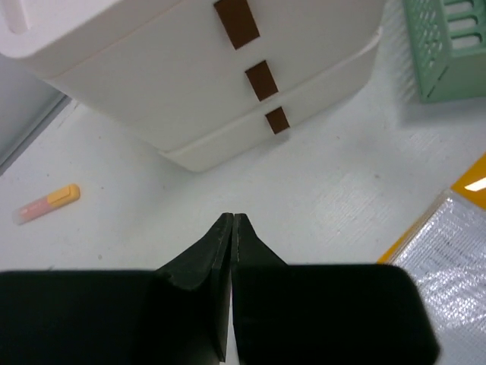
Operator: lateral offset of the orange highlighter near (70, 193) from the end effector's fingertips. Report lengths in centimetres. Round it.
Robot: Left by 25 cm
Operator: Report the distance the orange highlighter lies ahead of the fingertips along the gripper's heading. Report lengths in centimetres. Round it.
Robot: 18 cm
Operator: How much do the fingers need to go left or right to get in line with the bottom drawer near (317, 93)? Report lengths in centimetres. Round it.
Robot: Right by 9 cm
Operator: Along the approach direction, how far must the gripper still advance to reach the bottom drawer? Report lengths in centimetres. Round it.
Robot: 20 cm
